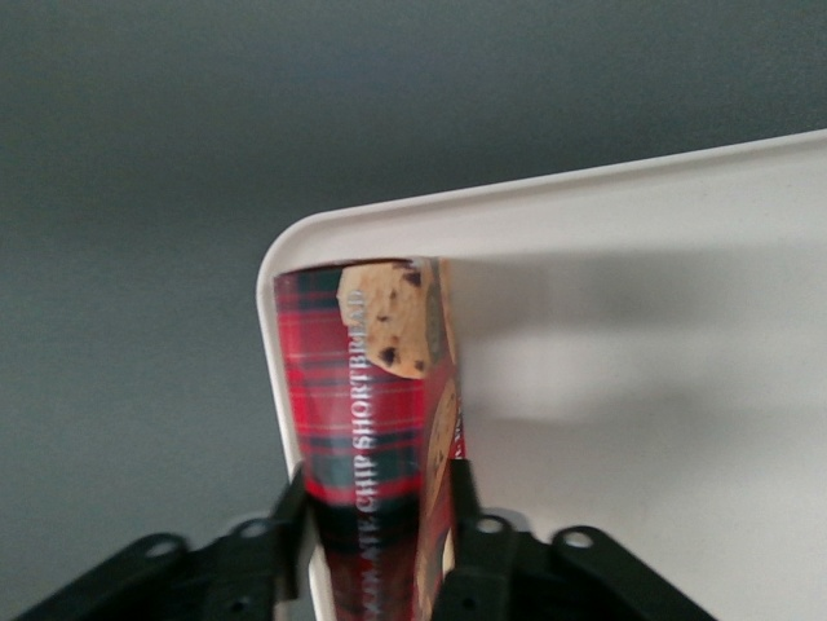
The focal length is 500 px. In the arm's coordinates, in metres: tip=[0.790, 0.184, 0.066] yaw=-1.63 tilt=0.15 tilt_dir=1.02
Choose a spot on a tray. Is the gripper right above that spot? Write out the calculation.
Tray: at (620, 324)
Going straight down, the gripper lands at: (379, 477)
Error right in the picture ≈ 0.085 m
Error up in the picture ≈ 0.046 m
Picture right, in the arm's axes = (cos(yaw), sin(yaw)) = (cos(-1.63), sin(-1.63)) = (-0.059, -0.998)
Picture up, in the arm's axes = (-sin(yaw), cos(yaw)) = (0.998, -0.059)
Move = error right · picture right + error up · picture up = 0.085 · (-0.059, -0.998) + 0.046 · (0.998, -0.059) = (0.041, -0.088) m
New position = tip + move = (0.790, 0.184) + (0.041, -0.088) = (0.831, 0.096) m
Distance to move = √(0.041² + (-0.088)²) = 0.097 m
Lined up (within 0.02 m)? 0.097 ≥ 0.02, so no
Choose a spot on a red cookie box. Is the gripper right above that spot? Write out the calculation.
Red cookie box: at (367, 387)
Going straight down, the gripper lands at: (379, 477)
Error right in the picture ≈ 0.005 m (measured in the arm's xy plane; from this camera angle, the point appears left of the landing spot)
Error up in the picture ≈ 0.039 m
Picture right, in the arm's axes = (cos(yaw), sin(yaw)) = (cos(-1.63), sin(-1.63)) = (-0.059, -0.998)
Picture up, in the arm's axes = (-sin(yaw), cos(yaw)) = (0.998, -0.059)
Move = error right · picture right + error up · picture up = 0.005 · (-0.059, -0.998) + 0.039 · (0.998, -0.059) = (0.039, -0.007) m
New position = tip + move = (0.790, 0.184) + (0.039, -0.007) = (0.829, 0.177) m
Distance to move = √(0.039² + (-0.007)²) = 0.040 m
Lined up (within 0.02 m)? 0.040 ≥ 0.02, so no
